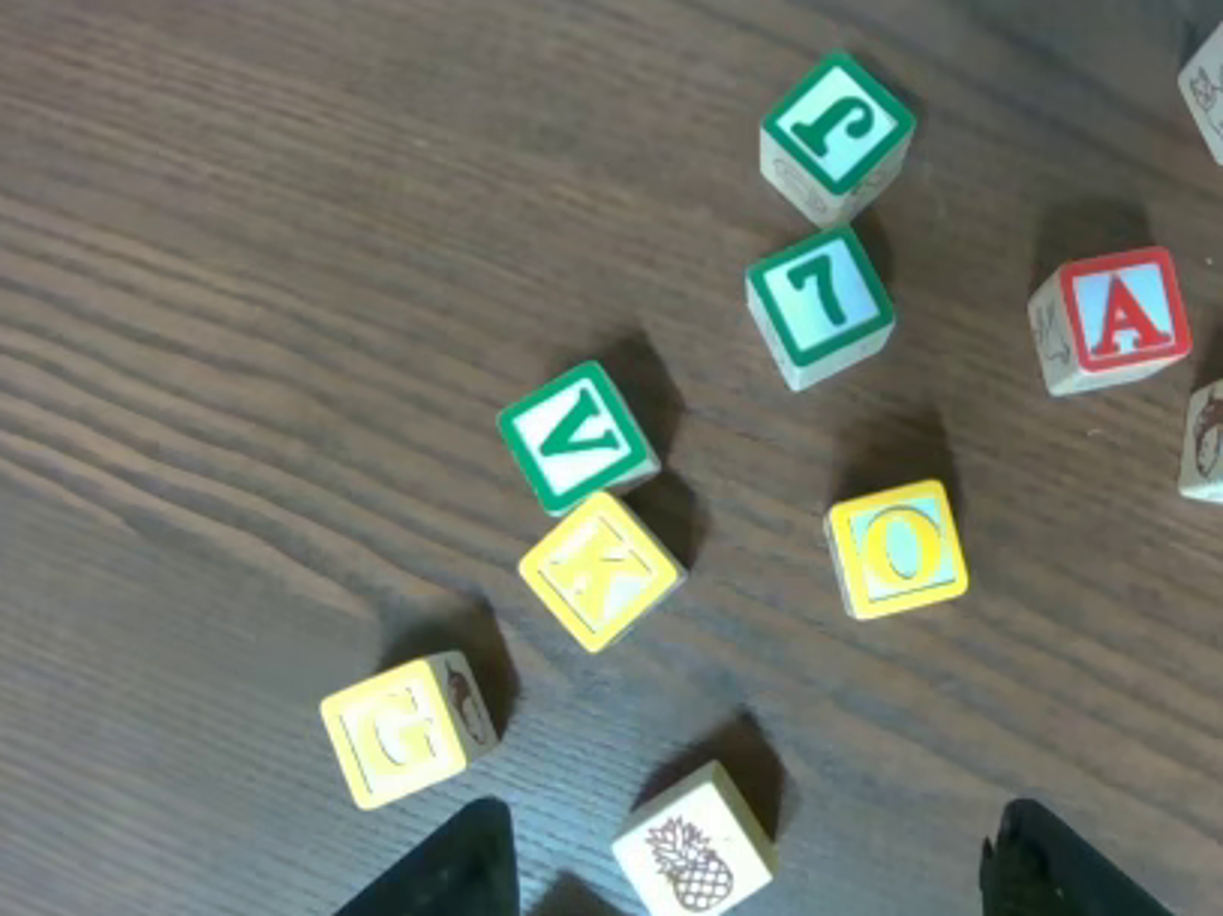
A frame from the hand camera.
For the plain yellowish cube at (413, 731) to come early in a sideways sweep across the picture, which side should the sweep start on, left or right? left
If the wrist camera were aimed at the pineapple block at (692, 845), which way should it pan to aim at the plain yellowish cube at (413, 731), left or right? left
